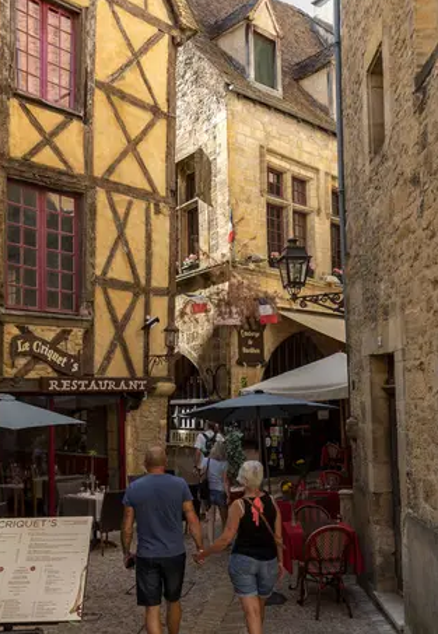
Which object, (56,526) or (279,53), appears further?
(279,53)

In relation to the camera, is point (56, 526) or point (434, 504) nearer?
point (56, 526)

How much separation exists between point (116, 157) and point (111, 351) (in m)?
2.90

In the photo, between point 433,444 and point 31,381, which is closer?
point 433,444

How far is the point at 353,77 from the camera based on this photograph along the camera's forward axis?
7.45m

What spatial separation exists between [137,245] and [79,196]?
3.87 ft

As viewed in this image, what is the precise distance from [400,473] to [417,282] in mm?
1566

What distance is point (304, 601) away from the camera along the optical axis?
6.11 metres

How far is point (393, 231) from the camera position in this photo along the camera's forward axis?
18.6 feet

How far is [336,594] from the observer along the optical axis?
6.20 meters

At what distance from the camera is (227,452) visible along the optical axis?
34.3ft

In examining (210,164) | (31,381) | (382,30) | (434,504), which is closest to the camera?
(434,504)

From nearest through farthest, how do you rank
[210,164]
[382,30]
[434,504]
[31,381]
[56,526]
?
[56,526]
[434,504]
[382,30]
[31,381]
[210,164]

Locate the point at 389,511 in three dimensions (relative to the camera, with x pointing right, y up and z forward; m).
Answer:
(1.52, -1.74, 6.26)

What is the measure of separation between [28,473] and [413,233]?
652 centimetres

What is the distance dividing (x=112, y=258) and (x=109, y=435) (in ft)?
8.75

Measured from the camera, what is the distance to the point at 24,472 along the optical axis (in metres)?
9.41

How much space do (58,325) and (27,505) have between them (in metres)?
2.53

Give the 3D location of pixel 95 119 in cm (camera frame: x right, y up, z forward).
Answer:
(-179, 286, 1025)

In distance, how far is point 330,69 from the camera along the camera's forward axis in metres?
16.2

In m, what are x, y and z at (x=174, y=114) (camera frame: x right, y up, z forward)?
(-0.73, 3.27, 11.48)

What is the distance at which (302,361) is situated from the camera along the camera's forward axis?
14.6 m

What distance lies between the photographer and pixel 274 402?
338 inches
